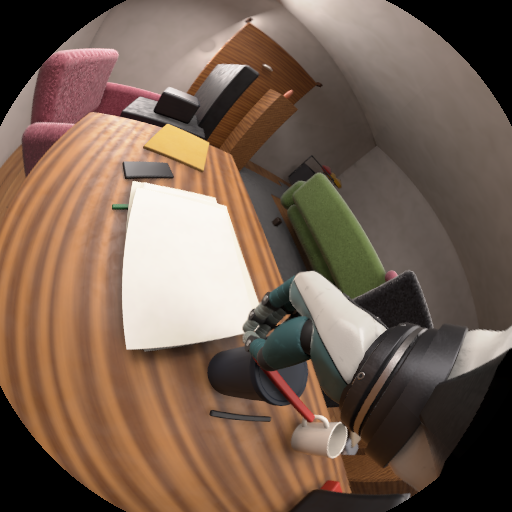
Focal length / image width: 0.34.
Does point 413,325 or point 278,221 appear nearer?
point 413,325

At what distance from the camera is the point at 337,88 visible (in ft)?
6.14

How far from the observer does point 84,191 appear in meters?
0.21

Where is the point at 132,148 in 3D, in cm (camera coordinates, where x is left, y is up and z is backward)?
(36.1, 31.5, -34.5)

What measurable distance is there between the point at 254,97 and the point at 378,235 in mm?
3943

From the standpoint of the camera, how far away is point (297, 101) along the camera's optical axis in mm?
2036

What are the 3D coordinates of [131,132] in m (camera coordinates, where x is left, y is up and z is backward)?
(0.419, 0.416, -0.368)

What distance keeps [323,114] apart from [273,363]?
3.94 metres

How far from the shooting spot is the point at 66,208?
6.74 inches

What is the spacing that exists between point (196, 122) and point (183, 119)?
0.613ft

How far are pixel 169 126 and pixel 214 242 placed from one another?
595 mm

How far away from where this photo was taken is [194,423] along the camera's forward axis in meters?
0.16

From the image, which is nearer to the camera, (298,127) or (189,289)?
(189,289)

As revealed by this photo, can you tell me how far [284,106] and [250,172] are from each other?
1.33 m

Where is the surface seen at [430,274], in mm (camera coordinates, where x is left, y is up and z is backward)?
(-3924, -416, -2455)

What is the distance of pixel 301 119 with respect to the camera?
250.8 cm

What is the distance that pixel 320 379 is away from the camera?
6.6 centimetres

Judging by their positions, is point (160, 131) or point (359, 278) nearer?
point (160, 131)

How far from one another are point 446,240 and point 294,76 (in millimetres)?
4448

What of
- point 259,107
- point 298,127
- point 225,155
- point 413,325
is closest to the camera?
point 413,325

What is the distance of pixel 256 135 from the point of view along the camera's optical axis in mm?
2004

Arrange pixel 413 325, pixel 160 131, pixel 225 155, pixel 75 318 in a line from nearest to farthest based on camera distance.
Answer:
pixel 413 325 → pixel 75 318 → pixel 160 131 → pixel 225 155

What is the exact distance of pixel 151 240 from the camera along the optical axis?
0.839 feet
